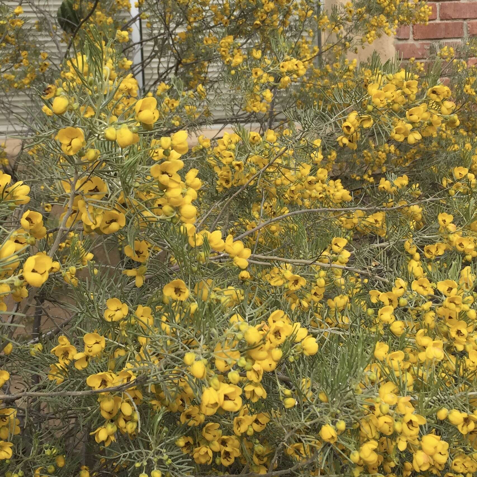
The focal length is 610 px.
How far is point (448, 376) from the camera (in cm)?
118.2
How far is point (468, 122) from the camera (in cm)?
228.2
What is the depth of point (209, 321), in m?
1.06
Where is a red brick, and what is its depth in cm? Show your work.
Location: (438, 30)
Edge pixels: (412, 32), (463, 28)
Size in pixels = √((463 − 412)² + (32 − 28)²) = 51 px
Real size ≈ 21.0 cm
Depth = focal length × real size / size in pixels = 610 × 21.0 / 51 = 251.2 cm
